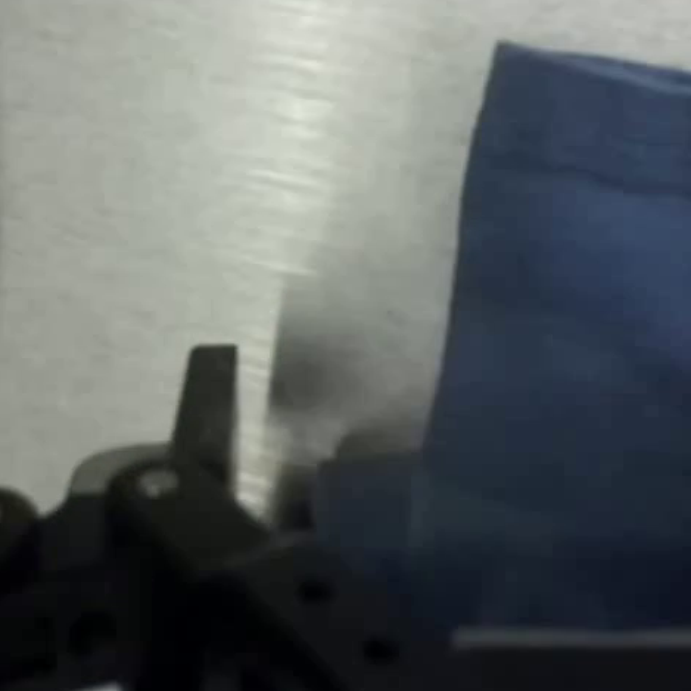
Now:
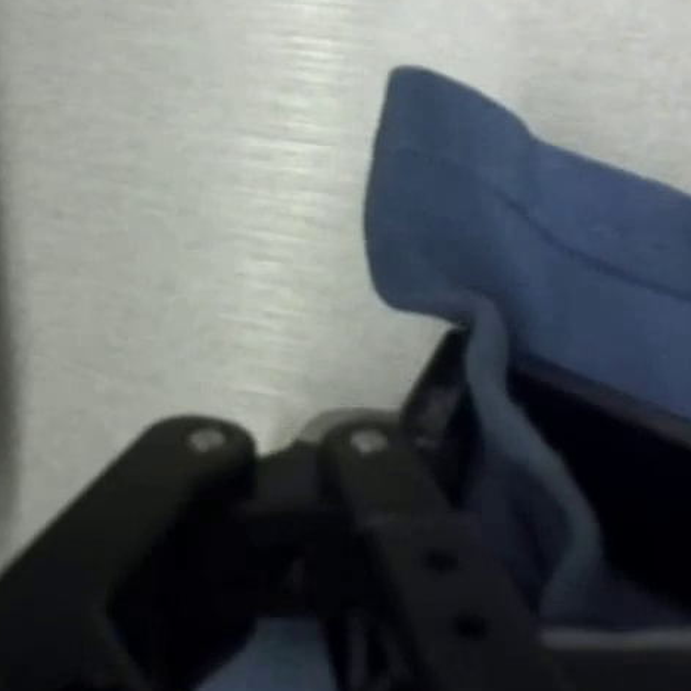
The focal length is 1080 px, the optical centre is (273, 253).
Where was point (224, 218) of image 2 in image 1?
[264, 43]
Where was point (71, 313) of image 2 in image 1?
[58, 165]
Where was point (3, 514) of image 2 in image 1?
out of view
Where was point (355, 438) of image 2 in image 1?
on the gripper
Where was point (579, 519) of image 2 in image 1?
on the gripper
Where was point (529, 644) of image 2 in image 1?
on the gripper
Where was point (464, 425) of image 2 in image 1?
on the gripper
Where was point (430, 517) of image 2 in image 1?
on the gripper
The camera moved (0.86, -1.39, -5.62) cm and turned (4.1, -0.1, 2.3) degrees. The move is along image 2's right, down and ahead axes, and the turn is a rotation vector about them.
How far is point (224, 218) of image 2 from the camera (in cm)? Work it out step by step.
Same point in image 1: (264, 43)
Lens distortion: small
With the camera's turn undone = (264, 43) rotated by (-4.1, 0.1, -2.3) degrees = (259, 123)
Parallax in y = 123 − 218 = -95 px
Pixels from centre = 123 − 253 = -130 px
Depth = (focal length × move down − pixels from centre × move ahead) ÷ parallax = (1080 × (-1.39) − (-130) × (-5.62)) ÷ (-95) = (-1501.2 − 730.6) ÷ (-95) = -2231.8 ÷ (-95) = 23.5 cm
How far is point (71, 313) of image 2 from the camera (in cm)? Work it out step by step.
Same point in image 1: (58, 165)
Lens distortion: small
With the camera's turn undone = (58, 165) rotated by (-4.1, 0.1, -2.3) degrees = (59, 251)
Parallax in y = 251 − 313 = -62 px
Pixels from centre = 251 − 253 = -2 px
Depth = (focal length × move down − pixels from centre × move ahead) ÷ parallax = (1080 × (-1.39) − (-2) × (-5.62)) ÷ (-62) = (-1501.2 − 11.24) ÷ (-62) = -1512.44 ÷ (-62) = 24.4 cm
